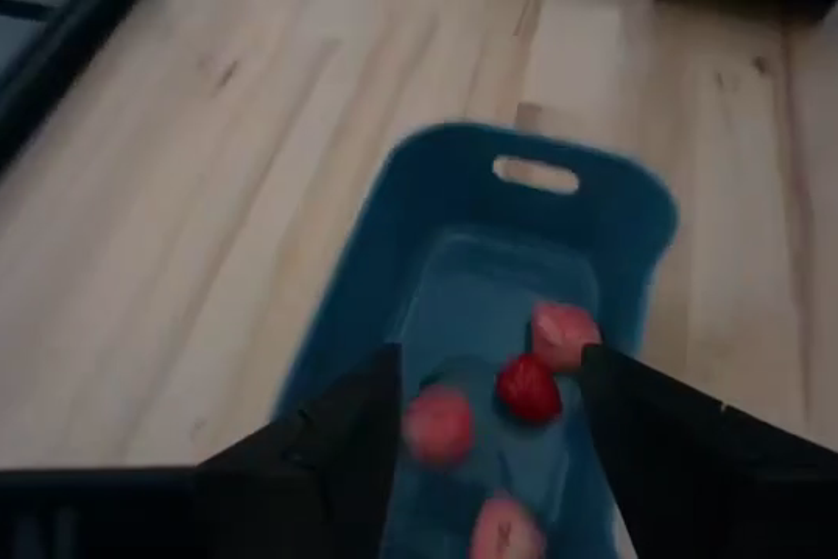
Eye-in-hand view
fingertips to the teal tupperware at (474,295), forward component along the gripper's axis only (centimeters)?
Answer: 10.8cm
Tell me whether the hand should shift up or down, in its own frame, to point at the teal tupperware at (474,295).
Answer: down
